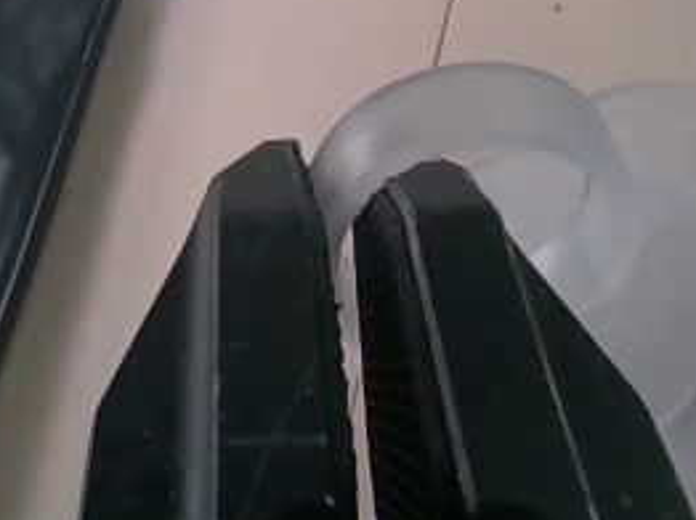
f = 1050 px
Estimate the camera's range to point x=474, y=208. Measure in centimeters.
8.2 cm

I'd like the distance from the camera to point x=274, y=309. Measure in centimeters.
7.2 cm

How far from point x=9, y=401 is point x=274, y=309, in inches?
11.2 in

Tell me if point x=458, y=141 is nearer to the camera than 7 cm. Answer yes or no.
no

